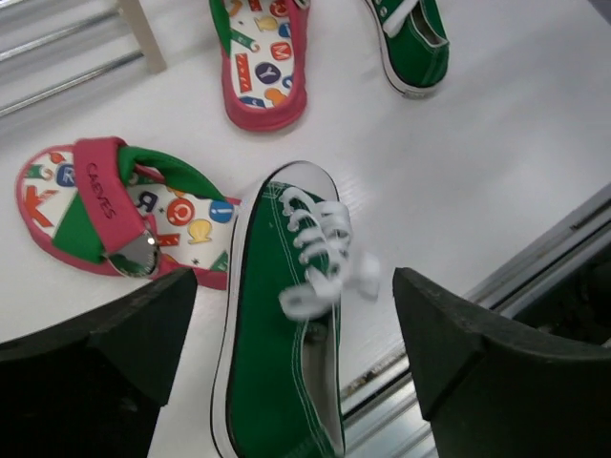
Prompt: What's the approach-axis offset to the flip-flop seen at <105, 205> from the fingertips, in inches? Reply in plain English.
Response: Ignoring sideways offset, the flip-flop seen at <105, 205> is ahead of the fingertips along the tool axis by 4.7 inches.

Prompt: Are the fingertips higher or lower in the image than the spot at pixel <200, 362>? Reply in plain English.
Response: The fingertips are higher in the image.

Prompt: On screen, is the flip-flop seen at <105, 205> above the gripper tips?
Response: Yes.

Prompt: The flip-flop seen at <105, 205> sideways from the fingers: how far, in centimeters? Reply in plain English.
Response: To be in line with the flip-flop seen at <105, 205>, the fingertips should slide 15.3 centimeters to the left.

